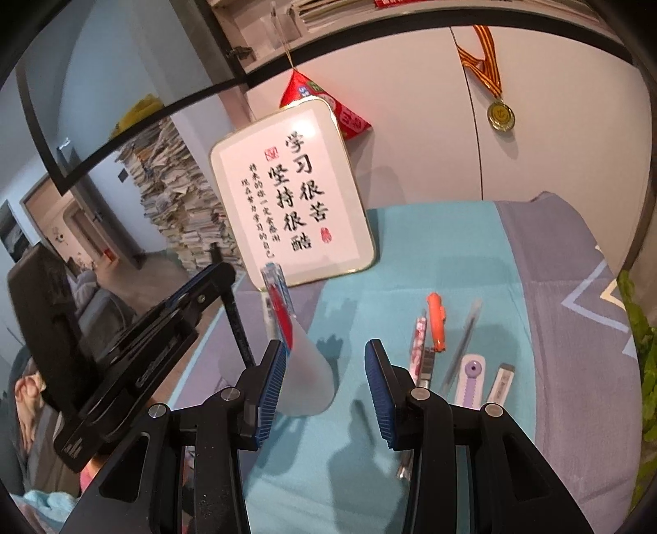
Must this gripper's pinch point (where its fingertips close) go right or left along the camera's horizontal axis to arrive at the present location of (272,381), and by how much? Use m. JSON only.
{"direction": "left", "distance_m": 0.021}

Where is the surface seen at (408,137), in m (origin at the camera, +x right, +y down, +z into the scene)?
(0.180, -0.312, 0.469)

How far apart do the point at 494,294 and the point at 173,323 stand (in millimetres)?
289

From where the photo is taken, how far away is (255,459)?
0.662 feet

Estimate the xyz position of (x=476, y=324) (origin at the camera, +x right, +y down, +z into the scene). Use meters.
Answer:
(0.152, 0.044, 0.222)

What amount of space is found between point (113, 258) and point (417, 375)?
541.9 centimetres

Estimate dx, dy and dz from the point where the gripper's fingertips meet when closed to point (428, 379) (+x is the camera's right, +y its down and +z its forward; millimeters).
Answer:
(90, 51, 71)

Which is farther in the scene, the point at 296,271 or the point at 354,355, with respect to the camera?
the point at 296,271

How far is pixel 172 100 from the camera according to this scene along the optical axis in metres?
0.487

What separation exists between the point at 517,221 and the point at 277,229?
0.352 meters

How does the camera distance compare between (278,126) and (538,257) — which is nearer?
(538,257)

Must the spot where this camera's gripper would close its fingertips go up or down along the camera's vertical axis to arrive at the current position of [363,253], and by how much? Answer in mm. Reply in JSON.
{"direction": "up", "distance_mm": 71}

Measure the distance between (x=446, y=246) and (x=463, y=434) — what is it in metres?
0.290

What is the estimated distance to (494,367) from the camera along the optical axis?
185mm

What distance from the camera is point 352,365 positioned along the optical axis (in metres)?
0.248

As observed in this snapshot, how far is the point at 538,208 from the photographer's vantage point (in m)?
0.286

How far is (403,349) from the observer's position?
0.783 feet

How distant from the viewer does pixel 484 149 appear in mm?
410

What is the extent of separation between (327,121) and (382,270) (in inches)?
8.05

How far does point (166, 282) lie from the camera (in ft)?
6.107

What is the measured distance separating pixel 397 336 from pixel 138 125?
553mm

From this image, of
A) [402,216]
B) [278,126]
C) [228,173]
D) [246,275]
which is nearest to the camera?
[278,126]

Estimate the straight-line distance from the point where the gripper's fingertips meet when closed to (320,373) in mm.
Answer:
92

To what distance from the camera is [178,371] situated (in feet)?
3.658

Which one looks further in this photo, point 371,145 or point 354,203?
point 371,145

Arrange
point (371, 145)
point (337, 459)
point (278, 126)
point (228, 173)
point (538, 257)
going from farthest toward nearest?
point (371, 145) → point (228, 173) → point (278, 126) → point (538, 257) → point (337, 459)

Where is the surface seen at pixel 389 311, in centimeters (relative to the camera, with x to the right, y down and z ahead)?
(7.0, 3.4, 27.7)
